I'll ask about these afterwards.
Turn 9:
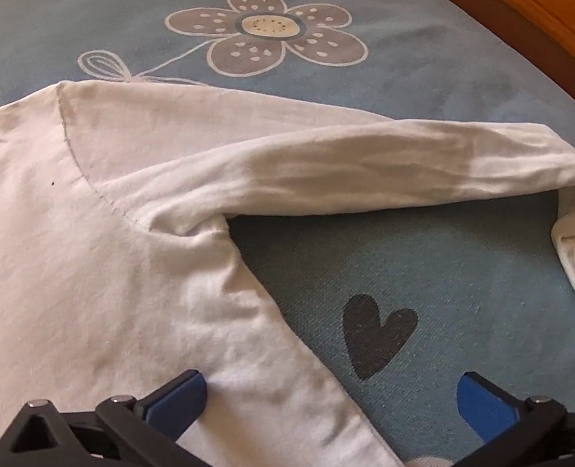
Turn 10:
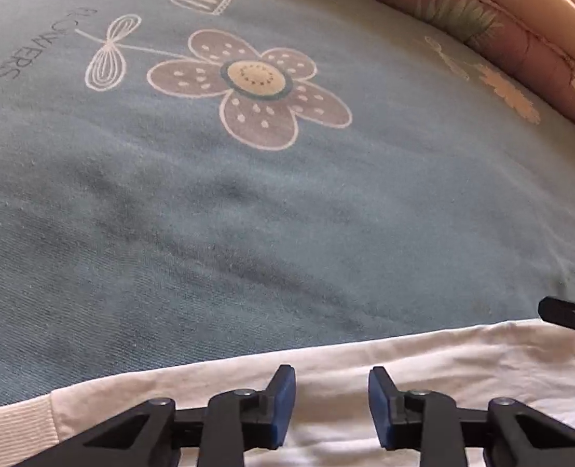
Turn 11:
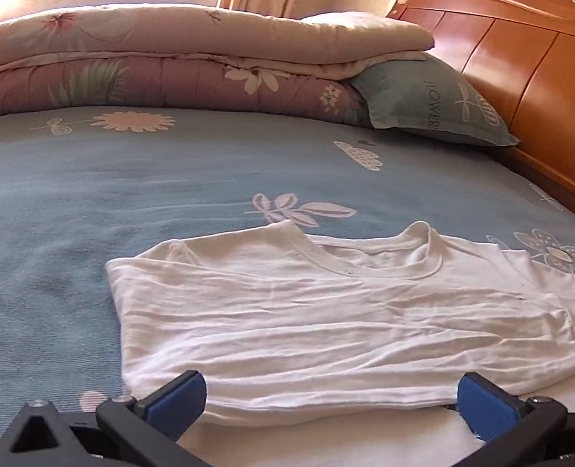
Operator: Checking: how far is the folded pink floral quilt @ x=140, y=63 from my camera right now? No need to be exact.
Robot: around 713 mm
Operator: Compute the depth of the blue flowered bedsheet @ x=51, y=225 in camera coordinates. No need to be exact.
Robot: around 309 mm
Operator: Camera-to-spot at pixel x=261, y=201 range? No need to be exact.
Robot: around 423 mm
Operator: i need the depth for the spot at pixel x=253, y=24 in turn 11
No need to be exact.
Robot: around 770 mm
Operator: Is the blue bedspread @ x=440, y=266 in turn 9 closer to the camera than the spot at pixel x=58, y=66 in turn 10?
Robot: yes
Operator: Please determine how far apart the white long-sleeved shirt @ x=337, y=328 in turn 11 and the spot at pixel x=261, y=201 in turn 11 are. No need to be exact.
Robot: around 204 mm
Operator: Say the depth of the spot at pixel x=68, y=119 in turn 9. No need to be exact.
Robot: around 190 mm
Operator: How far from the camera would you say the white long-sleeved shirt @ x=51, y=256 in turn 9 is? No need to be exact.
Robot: around 151 mm
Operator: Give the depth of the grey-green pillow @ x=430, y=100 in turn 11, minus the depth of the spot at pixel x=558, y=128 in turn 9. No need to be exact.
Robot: 501 mm
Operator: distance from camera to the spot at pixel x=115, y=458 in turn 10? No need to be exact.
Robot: around 62 mm
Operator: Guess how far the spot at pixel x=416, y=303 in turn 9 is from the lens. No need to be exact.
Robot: around 178 mm
